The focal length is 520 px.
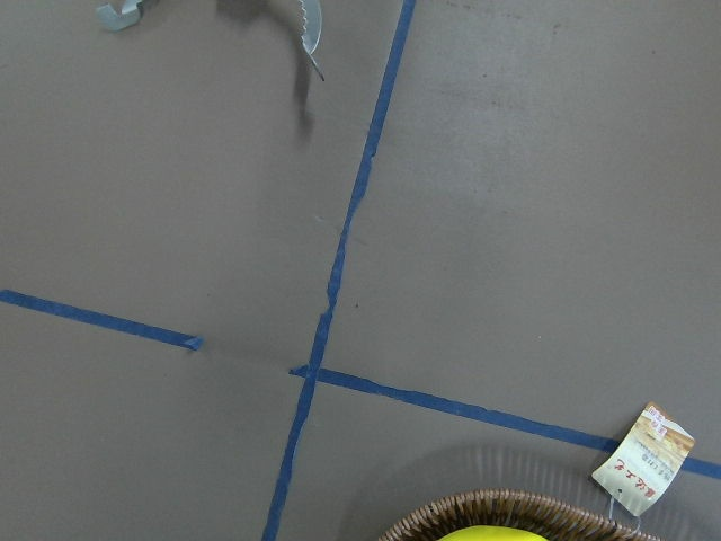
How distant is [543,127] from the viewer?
1.379ft

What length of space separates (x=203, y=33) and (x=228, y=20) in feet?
0.077

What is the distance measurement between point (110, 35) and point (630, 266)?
1.534 feet

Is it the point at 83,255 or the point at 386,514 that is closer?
the point at 386,514

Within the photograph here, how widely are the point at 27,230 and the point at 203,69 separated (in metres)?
0.194

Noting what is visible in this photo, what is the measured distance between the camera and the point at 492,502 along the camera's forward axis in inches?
13.38

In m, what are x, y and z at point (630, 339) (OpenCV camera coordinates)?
(0.202, 0.054, 0.393)

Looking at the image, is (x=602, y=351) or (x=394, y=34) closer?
(x=602, y=351)

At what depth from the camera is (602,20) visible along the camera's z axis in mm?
433

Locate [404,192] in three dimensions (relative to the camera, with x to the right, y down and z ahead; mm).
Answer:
(34, -61, 416)

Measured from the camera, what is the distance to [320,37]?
0.438 m

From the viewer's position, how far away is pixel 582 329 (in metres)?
0.395

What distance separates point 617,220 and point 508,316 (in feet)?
0.378

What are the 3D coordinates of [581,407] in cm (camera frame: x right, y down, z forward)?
(16.3, 10.3, 38.6)

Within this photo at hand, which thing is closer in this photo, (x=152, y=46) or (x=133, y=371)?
(x=133, y=371)

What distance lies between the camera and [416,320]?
1.311ft

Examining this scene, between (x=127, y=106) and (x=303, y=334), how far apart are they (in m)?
0.241

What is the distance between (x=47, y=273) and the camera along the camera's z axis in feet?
1.360

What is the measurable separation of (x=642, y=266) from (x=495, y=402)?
155mm

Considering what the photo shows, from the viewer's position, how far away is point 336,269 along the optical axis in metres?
0.408

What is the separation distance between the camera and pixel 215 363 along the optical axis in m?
0.399
